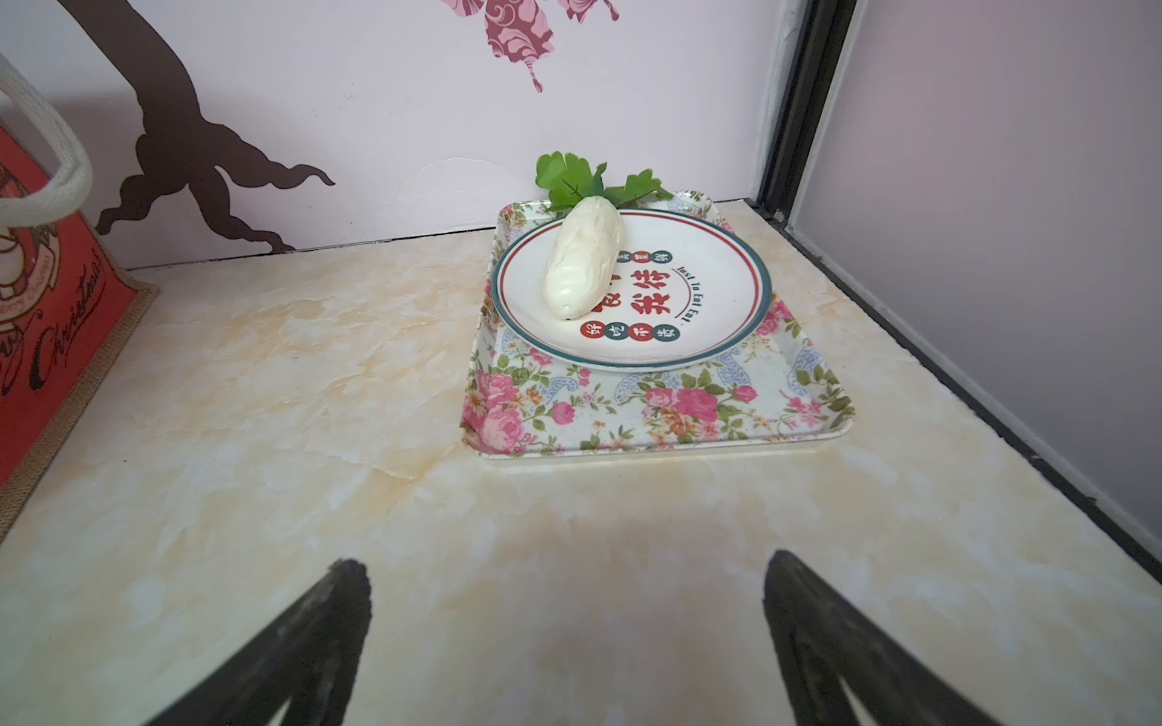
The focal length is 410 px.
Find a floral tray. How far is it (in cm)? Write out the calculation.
Pixel: (542, 406)
Edge pixels: (469, 369), (838, 381)
Size in pixels = √((838 - 469)² + (381 - 369)²) = 369 px
Physical size ≈ 22.4 cm
Distance from the camera = focal length × physical size / size in pixels = 410 × 22.4 / 369 = 24.9 cm
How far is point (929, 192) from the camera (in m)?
0.33
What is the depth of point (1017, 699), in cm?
14.9
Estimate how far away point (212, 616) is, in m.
0.18
